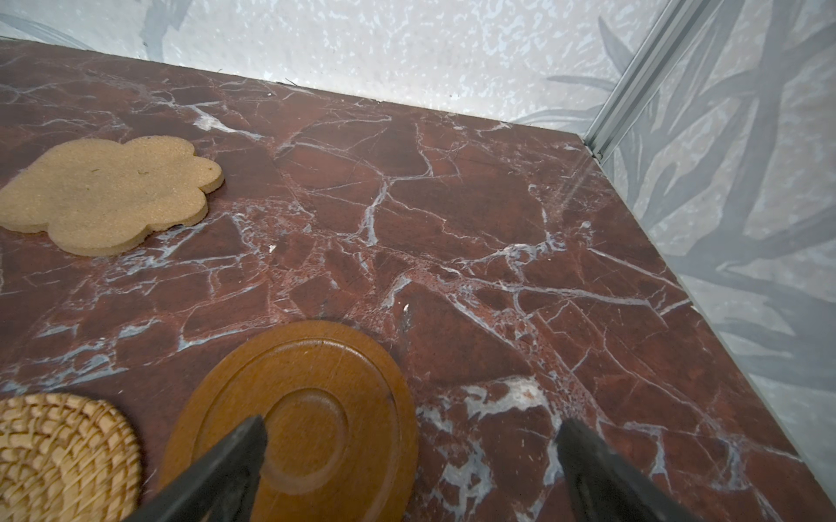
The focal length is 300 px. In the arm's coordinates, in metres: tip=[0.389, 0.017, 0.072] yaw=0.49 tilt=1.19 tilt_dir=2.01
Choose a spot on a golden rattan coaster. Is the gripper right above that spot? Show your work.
Golden rattan coaster: at (68, 441)
Spot straight below the gripper: (387, 464)
Error right in the image ≈ -0.137 m
Error up in the image ≈ 0.005 m
Image right, in the arm's axes = (cos(yaw), sin(yaw)) = (cos(0.49), sin(0.49)) = (0.882, 0.471)
Image up, in the arm's axes = (-sin(yaw), cos(yaw)) = (-0.471, 0.882)
Move = error right × image right + error up × image up = -0.137 × (0.882, 0.471) + 0.005 × (-0.471, 0.882) = (-0.123, -0.060) m
New position = tip + move = (0.389, 0.017) + (-0.123, -0.060) = (0.266, -0.043) m
Length of the move = √((-0.123)² + (-0.060)²) = 0.137 m
Lined up (within 0.02 m)? 0.137 ≥ 0.02, so no
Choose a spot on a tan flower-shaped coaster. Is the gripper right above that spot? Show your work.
Tan flower-shaped coaster: at (100, 192)
Spot straight below the gripper: (387, 464)
Error right in the image ≈ -0.206 m
Error up in the image ≈ 0.146 m
Image right, in the arm's axes = (cos(yaw), sin(yaw)) = (cos(0.49), sin(0.49)) = (0.882, 0.471)
Image up, in the arm's axes = (-sin(yaw), cos(yaw)) = (-0.471, 0.882)
Move = error right × image right + error up × image up = -0.206 × (0.882, 0.471) + 0.146 × (-0.471, 0.882) = (-0.250, 0.032) m
New position = tip + move = (0.389, 0.017) + (-0.250, 0.032) = (0.139, 0.049) m
Length of the move = √((-0.250)² + 0.032²) = 0.252 m
Lined up (within 0.02 m)? 0.252 ≥ 0.02, so no
